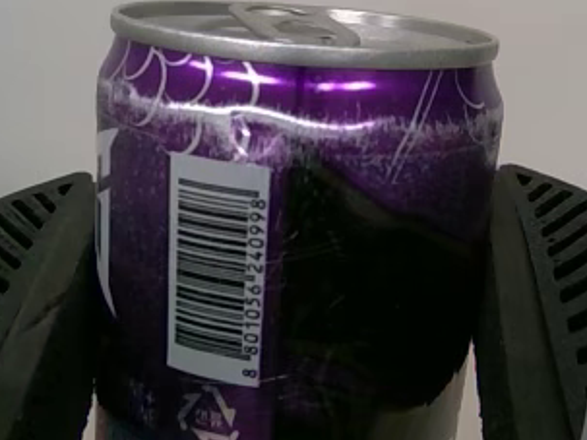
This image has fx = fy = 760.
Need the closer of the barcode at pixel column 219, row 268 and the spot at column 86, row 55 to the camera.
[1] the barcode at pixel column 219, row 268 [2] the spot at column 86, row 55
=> [1] the barcode at pixel column 219, row 268
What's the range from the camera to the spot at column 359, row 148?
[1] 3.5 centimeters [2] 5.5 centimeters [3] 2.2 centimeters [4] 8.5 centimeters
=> [4] 8.5 centimeters
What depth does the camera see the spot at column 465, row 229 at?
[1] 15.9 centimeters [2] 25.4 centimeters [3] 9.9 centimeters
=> [3] 9.9 centimeters
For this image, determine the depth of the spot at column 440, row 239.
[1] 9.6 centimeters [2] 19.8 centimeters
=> [1] 9.6 centimeters
